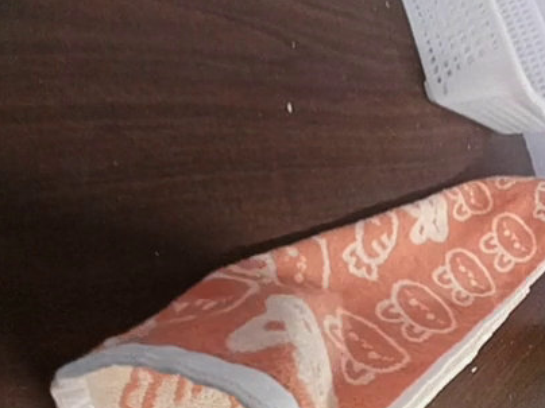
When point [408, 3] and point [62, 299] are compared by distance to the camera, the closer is point [62, 299].
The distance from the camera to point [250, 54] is 0.269 m.
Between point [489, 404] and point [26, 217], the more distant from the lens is point [489, 404].
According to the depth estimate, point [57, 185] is 0.174 m from the camera.
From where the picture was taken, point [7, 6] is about 0.174 m away.
